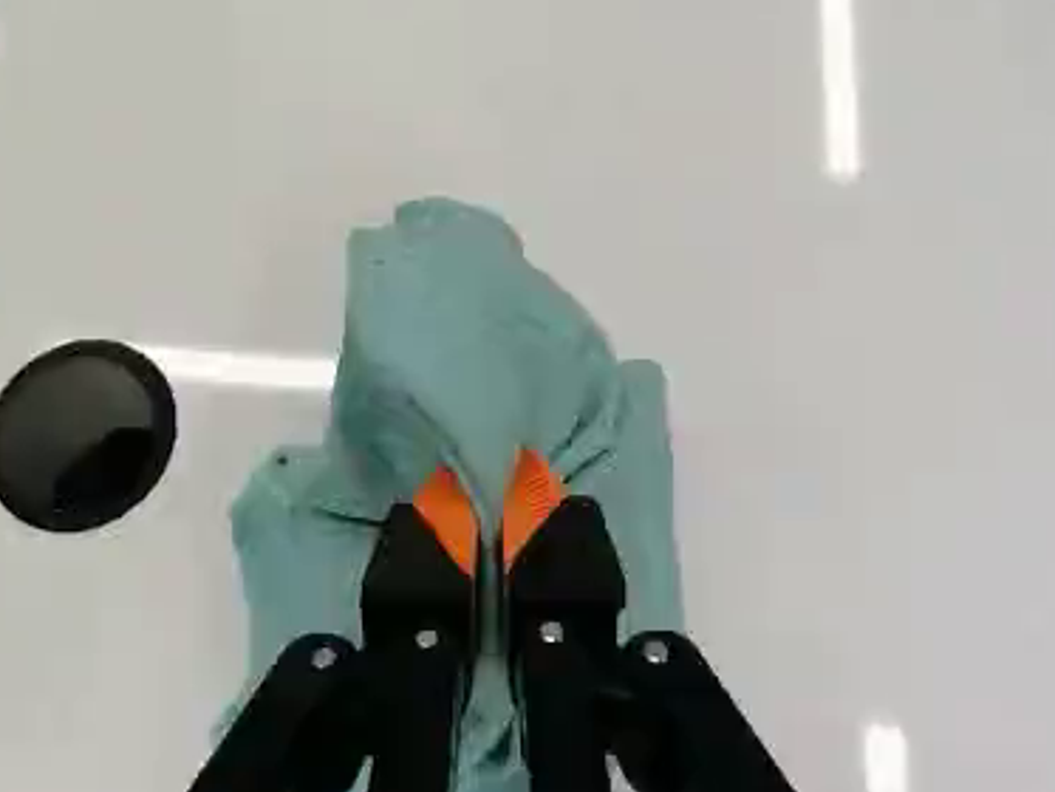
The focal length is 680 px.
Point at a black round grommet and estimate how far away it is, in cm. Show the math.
Position in the image: (77, 448)
Opposite edges: (7, 508), (151, 364)
Size in the image = sqrt((151 - 7)^2 + (508 - 364)^2) = 204 px
Real size: about 8.8 cm
Distance from the camera = focal length * real size / size in the image = 680 * 8.8 / 204 = 29.3 cm
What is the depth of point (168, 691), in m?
0.277
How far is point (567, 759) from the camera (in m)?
0.104
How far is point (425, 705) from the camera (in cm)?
11.4
